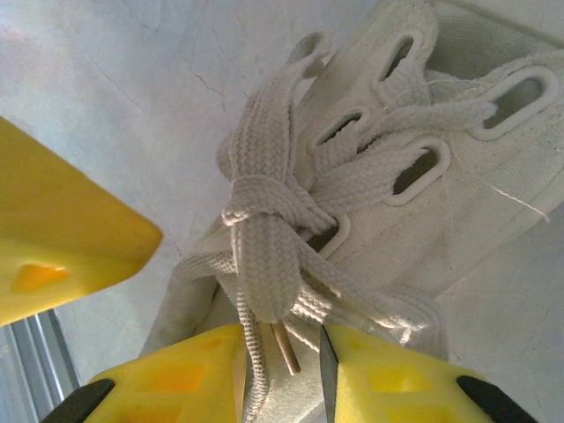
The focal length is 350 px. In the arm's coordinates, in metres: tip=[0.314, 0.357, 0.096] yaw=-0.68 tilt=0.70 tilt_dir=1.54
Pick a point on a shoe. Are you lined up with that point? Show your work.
Shoe: pixel (418, 156)
Going straight down, the gripper lands at: (283, 343)
Offset right in the picture ≈ 0.035 m
Offset up in the picture ≈ 0.051 m
Picture right, in the arm's axes = (cos(yaw), sin(yaw)) = (cos(-0.68), sin(-0.68)) = (0.778, -0.629)
Picture up, in the arm's axes = (-sin(yaw), cos(yaw)) = (0.629, 0.778)
Move = offset right × picture right + offset up × picture up = 0.035 × (0.778, -0.629) + 0.051 × (0.629, 0.778) = (0.059, 0.018) m
New position = tip + move = (0.314, 0.357) + (0.059, 0.018) = (0.373, 0.375) m
Distance to move = √(0.059² + 0.018²) = 0.062 m
Lined up (within 0.02 m)? 0.062 ≥ 0.02, so no
